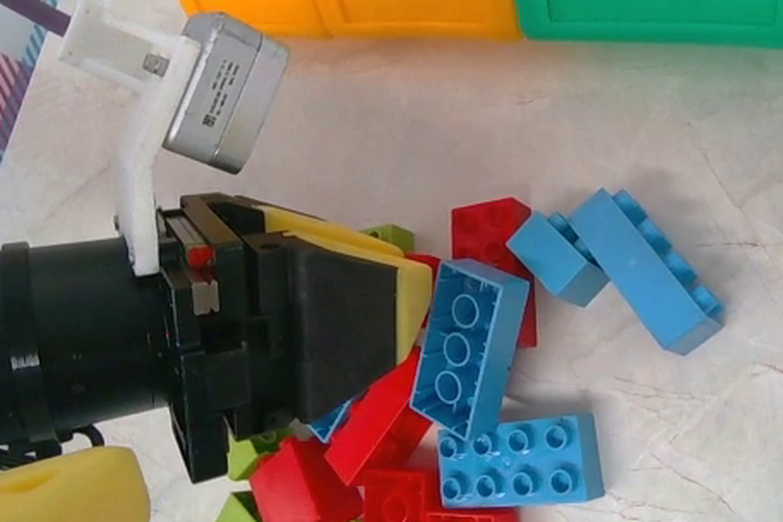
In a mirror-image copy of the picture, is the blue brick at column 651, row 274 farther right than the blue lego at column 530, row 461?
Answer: No.
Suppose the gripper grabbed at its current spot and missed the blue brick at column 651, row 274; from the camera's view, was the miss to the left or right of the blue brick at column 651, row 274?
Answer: Left.
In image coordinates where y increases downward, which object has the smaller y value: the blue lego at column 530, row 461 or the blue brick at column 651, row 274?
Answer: The blue brick.
